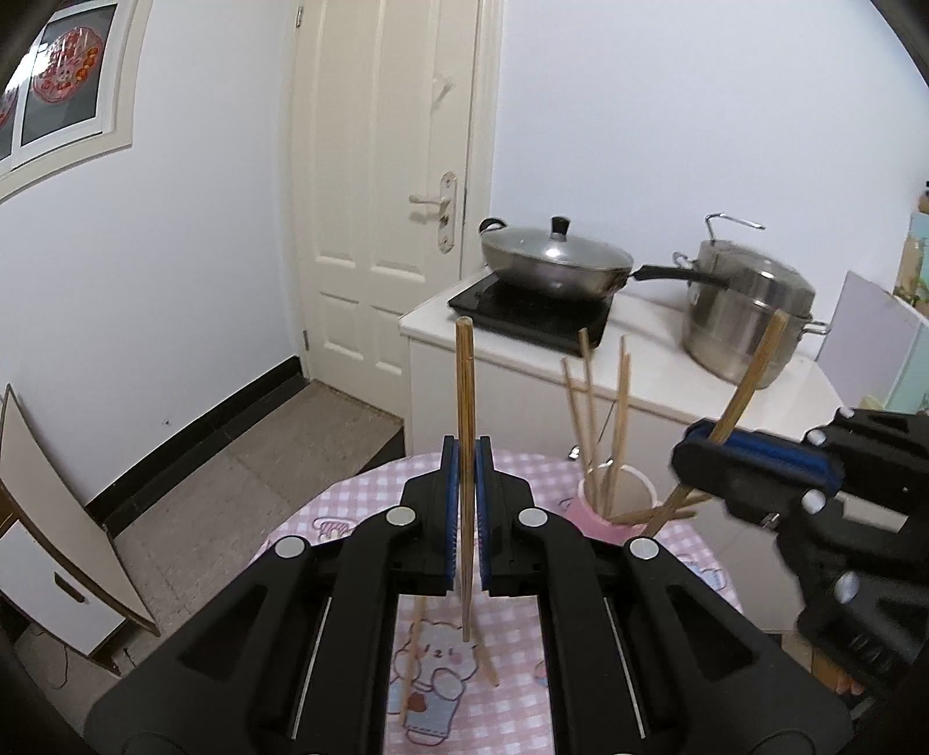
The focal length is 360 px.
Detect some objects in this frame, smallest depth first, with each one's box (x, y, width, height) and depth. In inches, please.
1. pink cup: [564, 465, 94, 80]; 12.6 in
2. stainless steel steamer pot: [673, 213, 157, 175]; 21.0 in
3. white kitchen cabinet: [401, 272, 440, 359]; 23.9 in
4. black induction cooktop: [448, 274, 164, 82]; 25.7 in
5. white door: [291, 0, 188, 416]; 36.1 in

